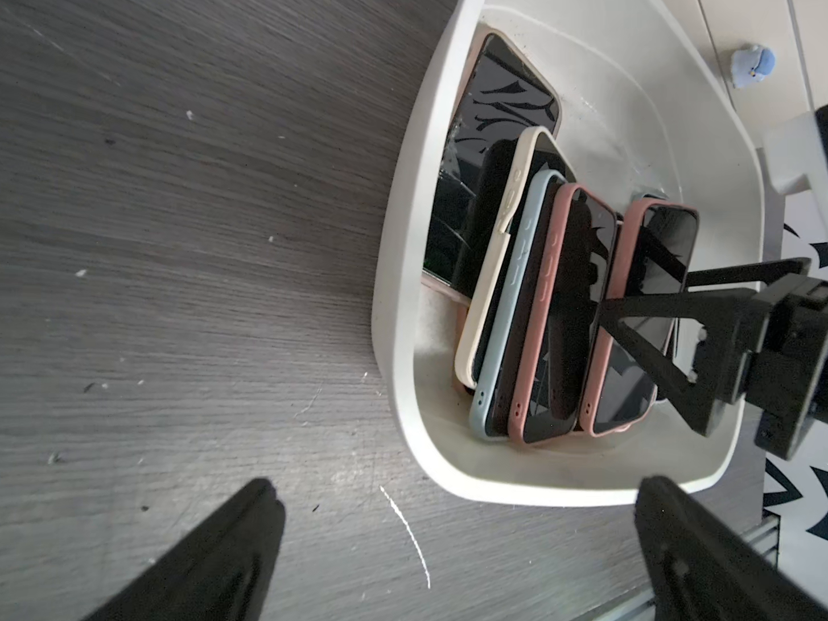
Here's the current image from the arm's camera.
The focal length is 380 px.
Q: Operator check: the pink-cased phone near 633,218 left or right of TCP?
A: right
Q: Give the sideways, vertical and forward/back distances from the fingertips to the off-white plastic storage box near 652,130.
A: right 18 centimetres; up 5 centimetres; forward 29 centimetres
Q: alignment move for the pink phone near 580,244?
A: right 8 centimetres; up 1 centimetre
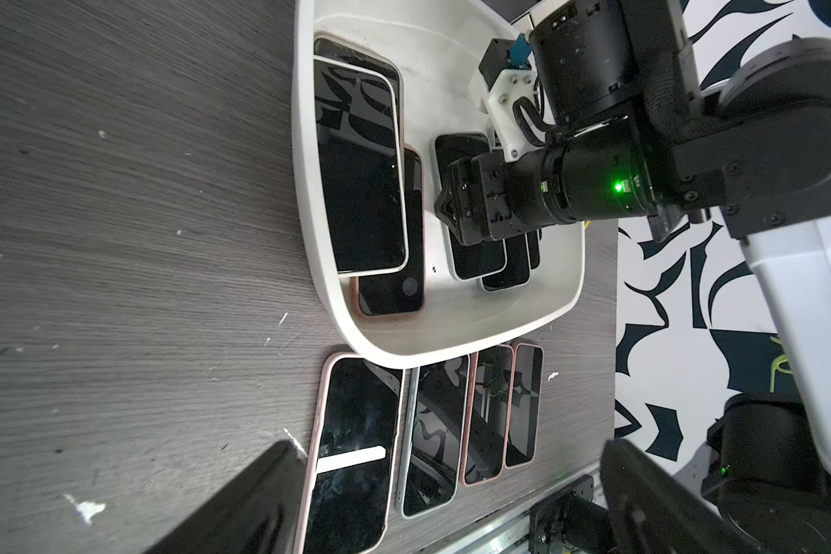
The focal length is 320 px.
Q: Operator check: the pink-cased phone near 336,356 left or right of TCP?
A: left
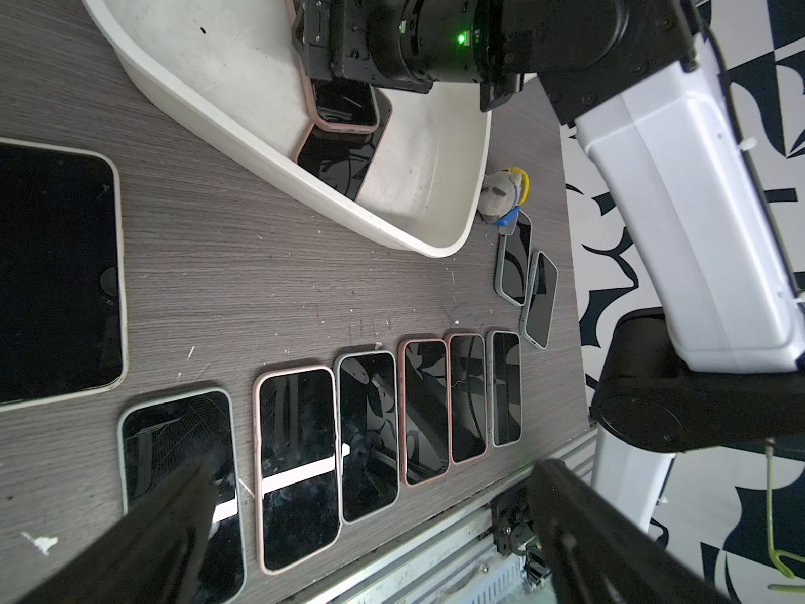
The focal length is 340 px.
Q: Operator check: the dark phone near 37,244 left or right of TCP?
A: left
